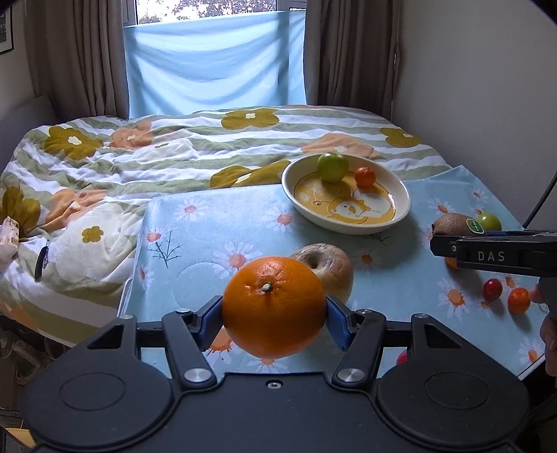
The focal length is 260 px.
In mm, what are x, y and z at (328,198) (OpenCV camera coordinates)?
(84, -66, 391)

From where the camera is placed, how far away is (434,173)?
0.772 m

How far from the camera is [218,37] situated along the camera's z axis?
1.154m

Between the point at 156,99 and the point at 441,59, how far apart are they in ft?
5.388

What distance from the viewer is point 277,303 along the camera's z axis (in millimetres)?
118

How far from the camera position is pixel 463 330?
9.15 inches

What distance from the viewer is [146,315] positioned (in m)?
0.255

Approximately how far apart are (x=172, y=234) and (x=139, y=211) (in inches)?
15.47

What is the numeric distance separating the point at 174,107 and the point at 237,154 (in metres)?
0.888

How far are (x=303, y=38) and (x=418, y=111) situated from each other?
0.781 meters

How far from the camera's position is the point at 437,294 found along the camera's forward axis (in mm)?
272

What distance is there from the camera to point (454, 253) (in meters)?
0.169

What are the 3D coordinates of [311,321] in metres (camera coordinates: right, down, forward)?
(0.018, 0.038, 0.121)

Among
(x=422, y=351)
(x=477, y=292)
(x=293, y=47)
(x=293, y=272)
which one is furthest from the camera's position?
(x=293, y=47)

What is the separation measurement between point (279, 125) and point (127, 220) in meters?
0.742

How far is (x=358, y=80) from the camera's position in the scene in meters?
1.301

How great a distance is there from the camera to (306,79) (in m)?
1.356

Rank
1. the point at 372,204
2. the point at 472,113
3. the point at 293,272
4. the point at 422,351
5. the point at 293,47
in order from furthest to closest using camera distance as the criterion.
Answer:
the point at 293,47 → the point at 472,113 → the point at 372,204 → the point at 293,272 → the point at 422,351

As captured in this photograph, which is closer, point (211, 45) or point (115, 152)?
point (115, 152)

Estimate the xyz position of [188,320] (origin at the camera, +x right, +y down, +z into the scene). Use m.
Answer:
(-0.037, 0.034, 0.103)

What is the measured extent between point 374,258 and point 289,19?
157.9cm

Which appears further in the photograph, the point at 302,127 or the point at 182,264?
the point at 302,127

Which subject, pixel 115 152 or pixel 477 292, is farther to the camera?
pixel 115 152
